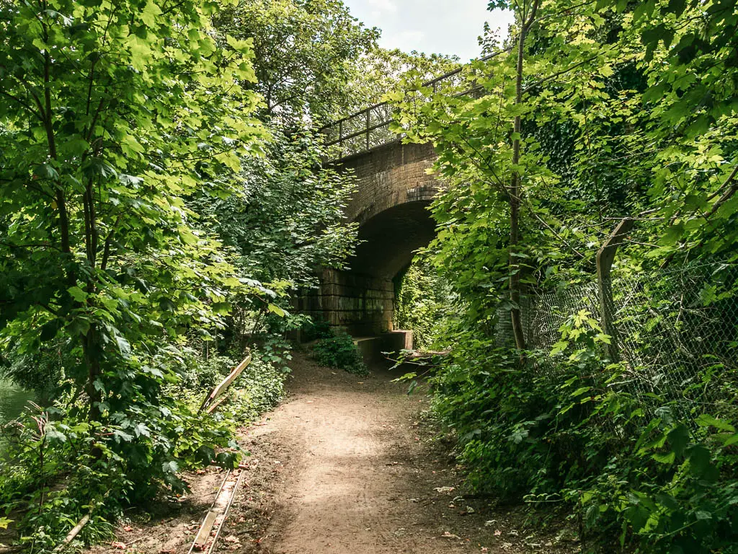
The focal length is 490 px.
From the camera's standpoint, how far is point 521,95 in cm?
464

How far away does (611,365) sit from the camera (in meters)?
3.15

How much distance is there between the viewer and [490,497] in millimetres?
4590

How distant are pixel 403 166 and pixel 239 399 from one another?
736 centimetres

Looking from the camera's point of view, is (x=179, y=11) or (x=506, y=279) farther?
(x=506, y=279)

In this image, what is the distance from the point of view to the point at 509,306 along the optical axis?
4566 mm

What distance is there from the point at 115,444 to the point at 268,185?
7.67 meters

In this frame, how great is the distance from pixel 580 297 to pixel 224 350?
26.5ft

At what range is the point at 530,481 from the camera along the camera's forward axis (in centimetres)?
411

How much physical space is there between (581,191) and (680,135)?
3986mm

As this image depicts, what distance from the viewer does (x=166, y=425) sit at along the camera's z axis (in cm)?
409

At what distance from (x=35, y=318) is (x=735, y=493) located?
415cm

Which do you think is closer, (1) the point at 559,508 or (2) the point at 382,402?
(1) the point at 559,508

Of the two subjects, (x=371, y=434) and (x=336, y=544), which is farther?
(x=371, y=434)

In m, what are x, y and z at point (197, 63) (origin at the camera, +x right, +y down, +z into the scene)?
(-1.32, -1.64, 3.77)

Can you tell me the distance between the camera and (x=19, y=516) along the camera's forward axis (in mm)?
3508

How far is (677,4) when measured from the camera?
2074mm

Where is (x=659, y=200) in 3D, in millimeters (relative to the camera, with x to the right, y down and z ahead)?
(2575, -680, 4336)

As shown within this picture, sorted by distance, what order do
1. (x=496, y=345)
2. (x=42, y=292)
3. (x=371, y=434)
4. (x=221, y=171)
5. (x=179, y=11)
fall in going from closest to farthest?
(x=42, y=292) → (x=179, y=11) → (x=221, y=171) → (x=496, y=345) → (x=371, y=434)

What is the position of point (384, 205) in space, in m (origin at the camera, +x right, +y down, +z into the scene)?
(0.41, -1.90, 12.97)

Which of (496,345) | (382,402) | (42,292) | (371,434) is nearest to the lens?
(42,292)

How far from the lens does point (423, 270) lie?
2444 centimetres

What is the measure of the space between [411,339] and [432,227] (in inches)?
309
